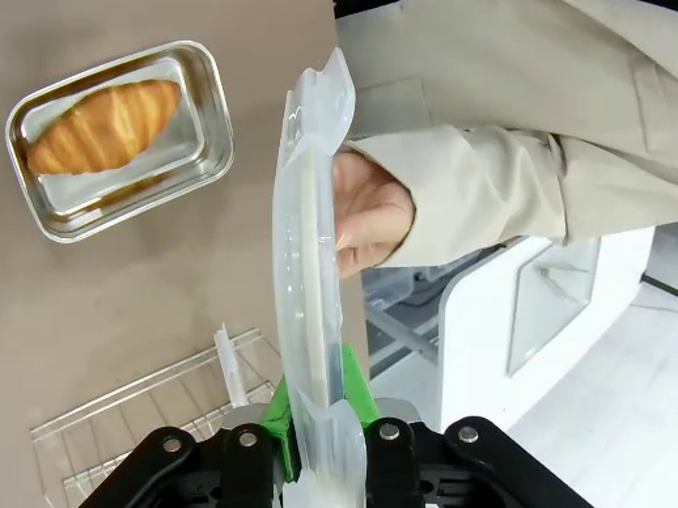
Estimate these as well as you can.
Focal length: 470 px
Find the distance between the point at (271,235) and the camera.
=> Around 21 inches.
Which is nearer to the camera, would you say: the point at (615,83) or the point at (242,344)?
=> The point at (615,83).
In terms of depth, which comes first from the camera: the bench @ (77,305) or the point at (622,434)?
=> The bench @ (77,305).
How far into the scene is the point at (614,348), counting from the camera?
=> Around 77 inches.
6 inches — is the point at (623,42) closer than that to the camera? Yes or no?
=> No.
